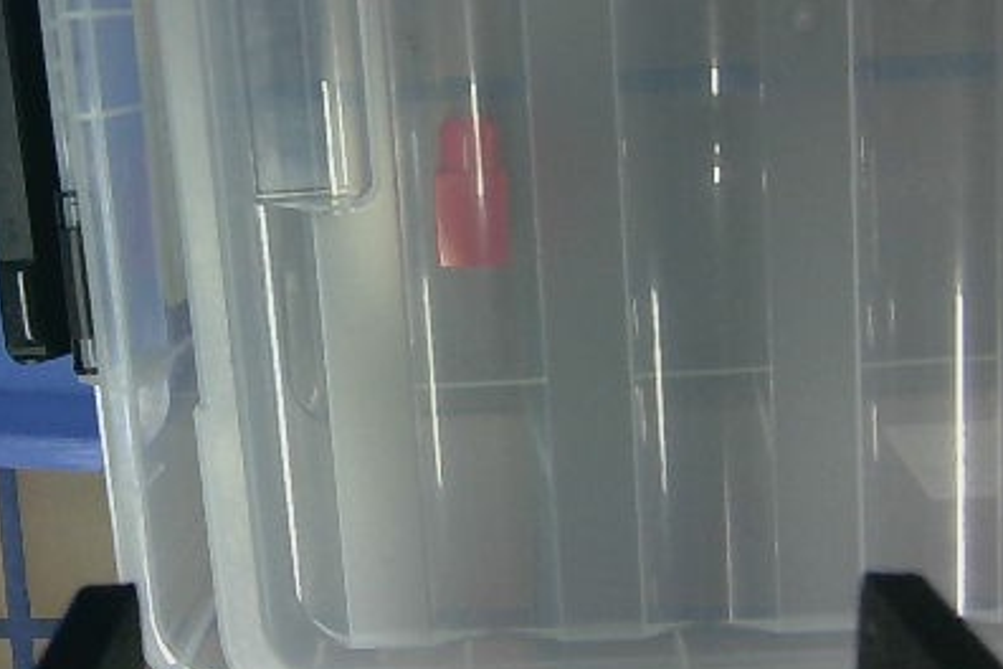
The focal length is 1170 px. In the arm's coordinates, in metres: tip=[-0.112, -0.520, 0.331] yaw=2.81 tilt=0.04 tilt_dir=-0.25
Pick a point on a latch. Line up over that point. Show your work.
Latch: at (3, 49)
Where the gripper would land: (472, 227)
Gap right in the image ≈ -0.134 m
Gap up in the image ≈ 0.076 m
Image right, in the arm's axes = (cos(yaw), sin(yaw)) = (cos(2.81), sin(2.81)) = (-0.946, 0.326)
Image up, in the arm's axes = (-sin(yaw), cos(yaw)) = (-0.326, -0.946)
Move = gap right × image right + gap up × image up = -0.134 × (-0.946, 0.326) + 0.076 × (-0.326, -0.946) = (0.102, -0.116) m
New position = tip + move = (-0.112, -0.520) + (0.102, -0.116) = (-0.010, -0.636) m
Length of the move = √(0.102² + (-0.116)²) = 0.154 m
Lined up before moving (within 0.02 m)? 0.154 ≥ 0.02, so no
